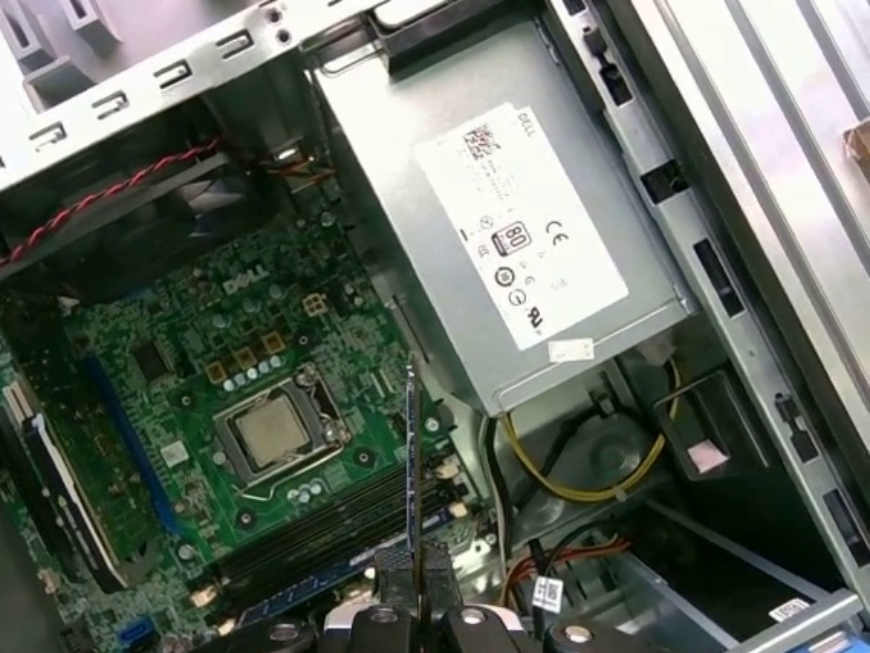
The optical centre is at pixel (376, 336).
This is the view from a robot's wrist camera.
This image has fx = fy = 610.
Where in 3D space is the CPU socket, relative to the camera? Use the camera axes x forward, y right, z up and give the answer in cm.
33.9, -5.1, -5.1
